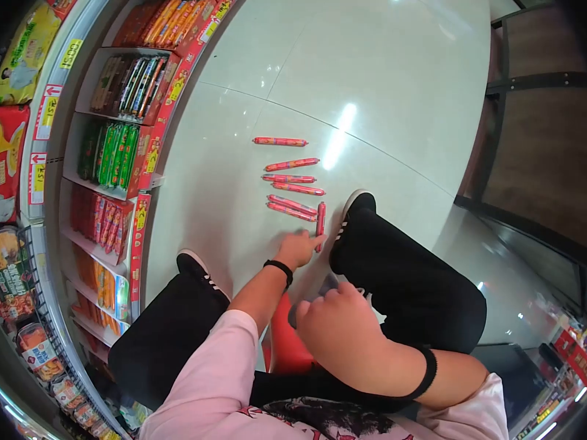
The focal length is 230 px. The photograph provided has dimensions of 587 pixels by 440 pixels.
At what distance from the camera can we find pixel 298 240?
2.085 ft

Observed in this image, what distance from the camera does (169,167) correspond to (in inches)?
27.34

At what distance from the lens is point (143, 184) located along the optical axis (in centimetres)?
52.7

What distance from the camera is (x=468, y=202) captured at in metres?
0.736

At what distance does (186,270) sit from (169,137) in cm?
47.1

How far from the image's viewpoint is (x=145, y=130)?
17.60 inches

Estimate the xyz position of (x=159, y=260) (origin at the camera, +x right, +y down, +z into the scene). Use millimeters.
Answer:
(-519, 152, 751)

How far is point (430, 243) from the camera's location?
2.801ft

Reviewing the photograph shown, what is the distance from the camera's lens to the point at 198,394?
19.5 cm

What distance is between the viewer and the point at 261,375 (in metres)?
0.541

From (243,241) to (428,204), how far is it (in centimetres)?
71.0

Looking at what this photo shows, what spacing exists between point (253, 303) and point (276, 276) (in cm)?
10.0

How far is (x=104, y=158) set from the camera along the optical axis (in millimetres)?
427

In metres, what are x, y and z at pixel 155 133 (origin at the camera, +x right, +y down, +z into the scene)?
(-0.366, -0.232, 0.487)

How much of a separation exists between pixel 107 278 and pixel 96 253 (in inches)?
3.71

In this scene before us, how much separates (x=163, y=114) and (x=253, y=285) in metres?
0.491

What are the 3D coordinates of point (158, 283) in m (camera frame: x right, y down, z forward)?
(-0.545, 0.249, 0.763)
